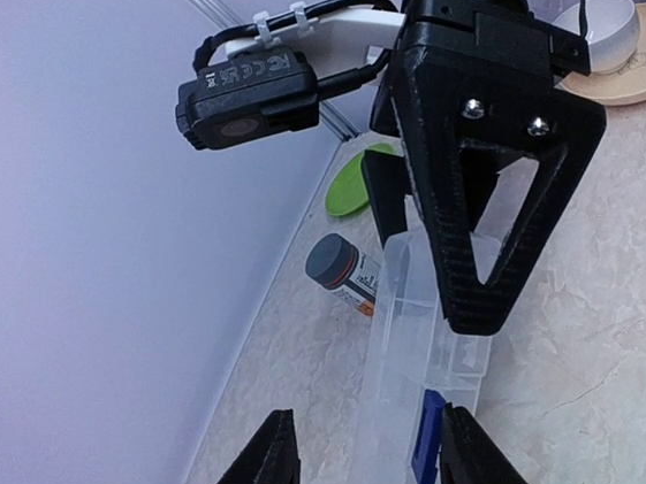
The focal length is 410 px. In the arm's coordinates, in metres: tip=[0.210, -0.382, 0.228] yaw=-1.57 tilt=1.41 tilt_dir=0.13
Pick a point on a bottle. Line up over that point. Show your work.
Bottle: at (336, 264)
Where the gripper would land: (423, 448)
Gap right in the picture ≈ -0.127 m
Gap up in the picture ≈ 0.234 m
Picture right, in the arm's axes = (cos(yaw), sin(yaw)) = (cos(-1.57), sin(-1.57)) = (0.001, -1.000)
Picture up, in the arm's axes = (-sin(yaw), cos(yaw)) = (1.000, 0.001)
Move = gap right × picture right + gap up × picture up = -0.127 × (0.001, -1.000) + 0.234 × (1.000, 0.001) = (0.234, 0.127) m
Target = tip + move = (0.210, -0.382) + (0.234, 0.127) = (0.444, -0.255) m
Length of the move = √(0.234² + 0.127²) = 0.266 m
Lined up before the move (within 0.02 m)? 0.266 ≥ 0.02, so no
